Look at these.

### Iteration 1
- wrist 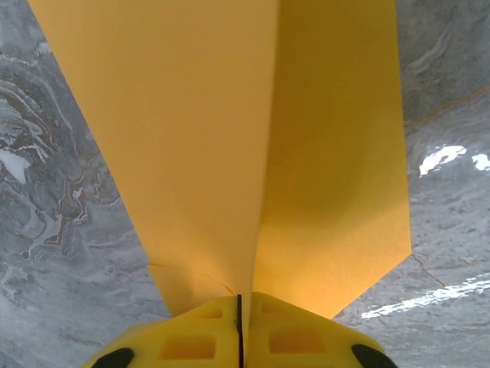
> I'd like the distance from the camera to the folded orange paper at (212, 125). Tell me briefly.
The depth is 3.8 inches.
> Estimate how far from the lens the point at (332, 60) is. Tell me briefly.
About 2.8 inches.
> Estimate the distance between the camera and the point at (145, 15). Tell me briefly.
I'd say 3.3 inches.

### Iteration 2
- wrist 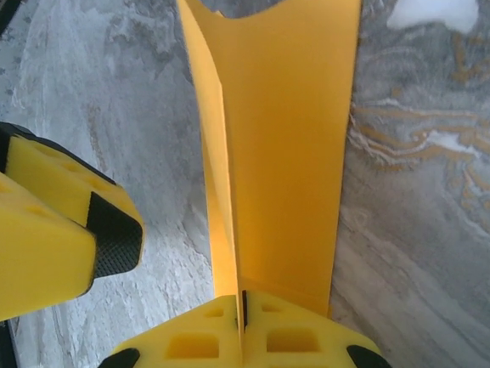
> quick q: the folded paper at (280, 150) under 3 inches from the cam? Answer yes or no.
no

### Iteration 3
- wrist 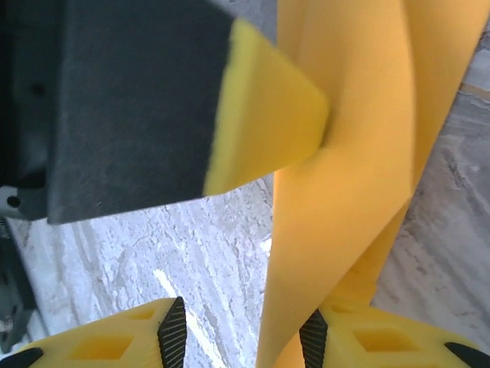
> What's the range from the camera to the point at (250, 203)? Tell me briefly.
Its depth is about 5.5 inches.
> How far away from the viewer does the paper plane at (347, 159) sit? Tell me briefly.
It's about 3.6 inches away.
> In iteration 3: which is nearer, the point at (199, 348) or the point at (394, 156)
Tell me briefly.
That would be the point at (394, 156).

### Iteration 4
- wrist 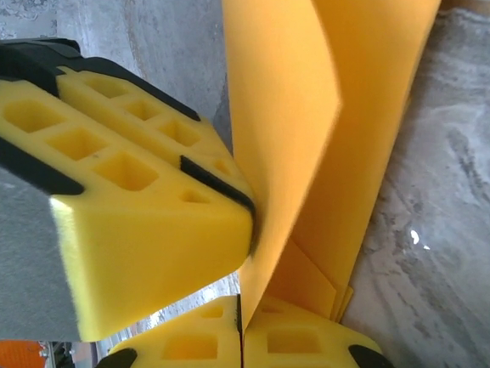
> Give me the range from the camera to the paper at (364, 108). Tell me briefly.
The depth is 2.5 inches.
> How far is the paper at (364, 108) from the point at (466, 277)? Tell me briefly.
Just about 1.3 inches.
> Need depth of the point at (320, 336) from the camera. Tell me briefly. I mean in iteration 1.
Roughly 2.7 inches.
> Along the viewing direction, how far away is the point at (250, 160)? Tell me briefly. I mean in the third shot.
Depth: 2.9 inches.
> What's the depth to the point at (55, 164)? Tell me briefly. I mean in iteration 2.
I'd estimate 4.4 inches.
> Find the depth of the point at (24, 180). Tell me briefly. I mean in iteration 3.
The depth is 3.0 inches.
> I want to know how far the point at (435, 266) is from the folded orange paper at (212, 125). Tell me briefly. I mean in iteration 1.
Approximately 3.0 inches.
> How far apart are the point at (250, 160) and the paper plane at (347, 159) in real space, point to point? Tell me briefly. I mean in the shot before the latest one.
Roughly 1.3 inches in a straight line.
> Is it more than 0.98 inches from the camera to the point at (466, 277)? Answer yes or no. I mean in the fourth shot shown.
yes
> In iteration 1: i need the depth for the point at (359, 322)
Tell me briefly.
Depth: 4.9 inches.
